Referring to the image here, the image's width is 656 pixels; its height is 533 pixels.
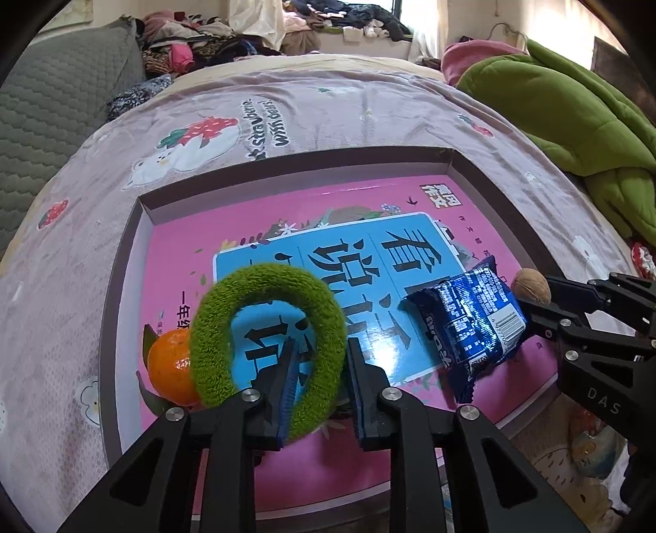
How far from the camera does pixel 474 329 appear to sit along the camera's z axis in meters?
0.112

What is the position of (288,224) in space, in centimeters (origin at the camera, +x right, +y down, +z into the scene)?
(-2.6, -4.1, 17.9)

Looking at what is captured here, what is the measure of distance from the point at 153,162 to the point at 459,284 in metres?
0.339

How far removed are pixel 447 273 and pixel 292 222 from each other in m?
0.115

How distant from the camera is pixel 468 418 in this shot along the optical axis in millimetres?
61

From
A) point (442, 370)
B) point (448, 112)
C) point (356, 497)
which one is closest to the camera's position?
point (356, 497)

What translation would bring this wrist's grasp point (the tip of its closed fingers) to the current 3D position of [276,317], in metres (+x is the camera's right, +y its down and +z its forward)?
(-0.027, -0.014, 0.010)

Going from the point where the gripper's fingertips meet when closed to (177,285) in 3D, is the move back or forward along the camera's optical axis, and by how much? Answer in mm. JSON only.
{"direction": "forward", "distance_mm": 19}

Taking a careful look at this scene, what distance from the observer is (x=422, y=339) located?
0.133m

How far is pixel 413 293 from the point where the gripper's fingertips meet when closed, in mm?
58

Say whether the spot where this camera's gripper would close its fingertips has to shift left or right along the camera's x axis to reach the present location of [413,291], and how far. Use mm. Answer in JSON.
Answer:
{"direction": "right", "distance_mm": 55}

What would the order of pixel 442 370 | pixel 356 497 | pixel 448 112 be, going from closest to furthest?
pixel 356 497, pixel 442 370, pixel 448 112

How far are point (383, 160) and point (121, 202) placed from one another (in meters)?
0.270

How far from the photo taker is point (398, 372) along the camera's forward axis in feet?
0.404

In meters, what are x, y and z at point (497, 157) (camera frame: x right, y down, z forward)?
(0.249, -0.178, 0.269)

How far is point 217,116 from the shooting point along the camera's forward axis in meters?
0.306

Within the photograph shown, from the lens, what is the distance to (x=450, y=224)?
18.5 centimetres

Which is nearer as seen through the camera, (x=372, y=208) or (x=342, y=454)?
(x=342, y=454)

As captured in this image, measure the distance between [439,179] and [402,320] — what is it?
0.525 feet

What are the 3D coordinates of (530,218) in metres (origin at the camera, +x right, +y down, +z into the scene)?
(0.226, -0.069, 0.203)

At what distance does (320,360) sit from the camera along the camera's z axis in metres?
0.105

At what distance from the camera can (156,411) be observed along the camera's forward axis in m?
0.103

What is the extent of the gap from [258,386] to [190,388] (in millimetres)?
38

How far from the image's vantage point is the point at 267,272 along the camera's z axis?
107mm

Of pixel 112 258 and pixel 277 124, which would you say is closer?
pixel 112 258

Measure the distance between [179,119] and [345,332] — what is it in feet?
1.468
